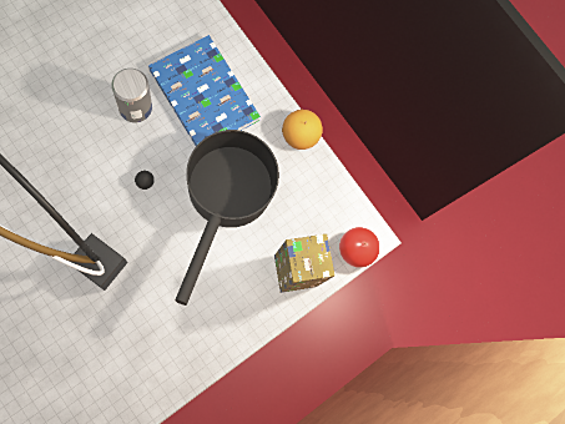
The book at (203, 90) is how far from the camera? Estimated at 1.35 m.
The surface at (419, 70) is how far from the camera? Estimated at 1.54 m.
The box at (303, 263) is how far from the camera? Estimated at 1.14 m.
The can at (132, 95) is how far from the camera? Estimated at 1.23 m.
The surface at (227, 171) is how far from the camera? Estimated at 1.34 m.
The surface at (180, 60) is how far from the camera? Estimated at 1.36 m.
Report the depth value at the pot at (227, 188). The pot at (227, 188) sits about 1.34 m away.
